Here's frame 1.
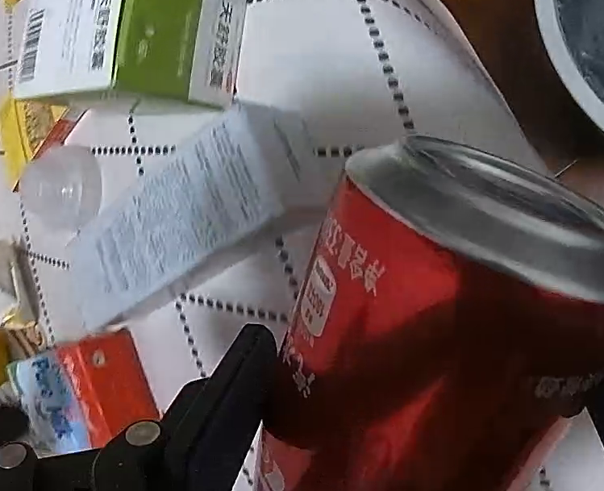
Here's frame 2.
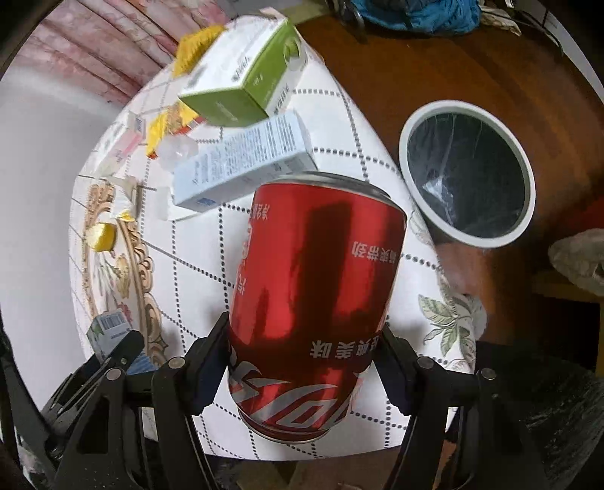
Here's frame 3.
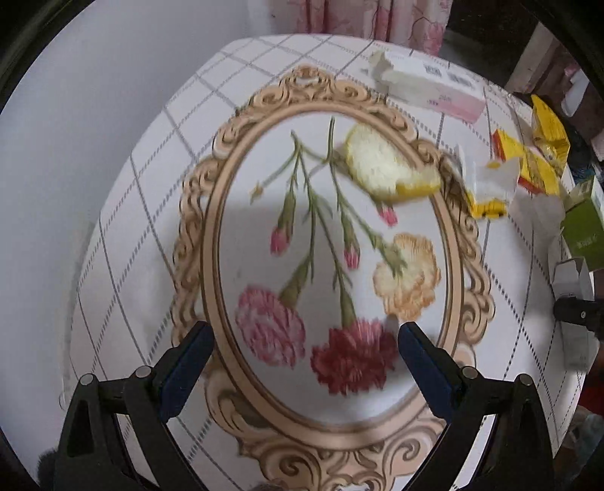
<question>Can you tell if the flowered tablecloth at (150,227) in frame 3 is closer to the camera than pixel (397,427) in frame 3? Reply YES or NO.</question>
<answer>NO</answer>
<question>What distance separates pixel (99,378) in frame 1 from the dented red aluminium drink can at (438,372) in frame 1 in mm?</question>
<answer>160</answer>
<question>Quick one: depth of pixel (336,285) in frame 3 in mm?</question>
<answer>120</answer>
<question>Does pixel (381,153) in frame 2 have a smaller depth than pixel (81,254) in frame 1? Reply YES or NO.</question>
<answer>YES</answer>
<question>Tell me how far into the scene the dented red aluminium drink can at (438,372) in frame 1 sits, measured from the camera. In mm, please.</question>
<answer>74</answer>
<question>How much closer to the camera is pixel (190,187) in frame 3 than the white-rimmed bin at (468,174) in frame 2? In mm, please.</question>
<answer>244</answer>
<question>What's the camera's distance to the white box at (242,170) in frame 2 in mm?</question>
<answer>135</answer>
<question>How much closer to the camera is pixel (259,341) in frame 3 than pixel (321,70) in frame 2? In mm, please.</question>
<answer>38</answer>
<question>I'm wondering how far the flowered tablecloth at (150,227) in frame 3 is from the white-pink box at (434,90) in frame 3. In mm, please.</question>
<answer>250</answer>
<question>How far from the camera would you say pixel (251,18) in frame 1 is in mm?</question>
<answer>161</answer>
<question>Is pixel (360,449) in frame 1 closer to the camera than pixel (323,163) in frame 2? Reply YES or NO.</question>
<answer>YES</answer>
